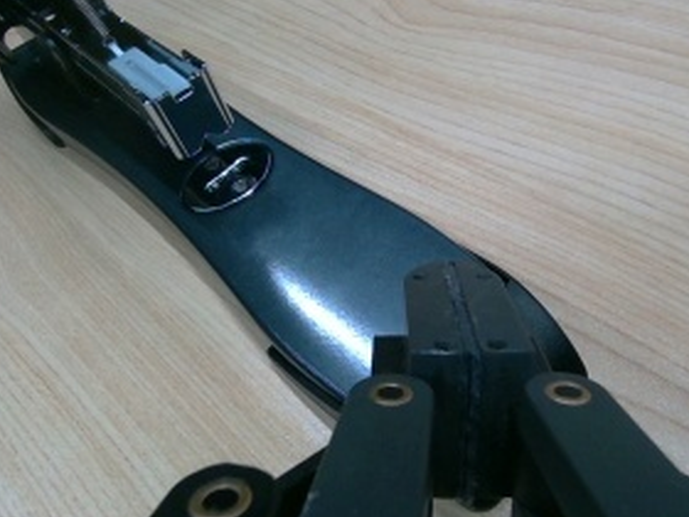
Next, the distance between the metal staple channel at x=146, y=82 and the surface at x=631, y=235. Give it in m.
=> 0.128 m
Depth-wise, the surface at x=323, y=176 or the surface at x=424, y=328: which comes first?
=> the surface at x=424, y=328
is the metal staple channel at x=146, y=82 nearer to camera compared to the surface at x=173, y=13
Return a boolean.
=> true
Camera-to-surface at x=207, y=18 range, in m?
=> 0.245 m
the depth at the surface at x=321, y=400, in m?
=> 0.123 m
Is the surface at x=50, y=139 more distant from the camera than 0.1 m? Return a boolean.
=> true
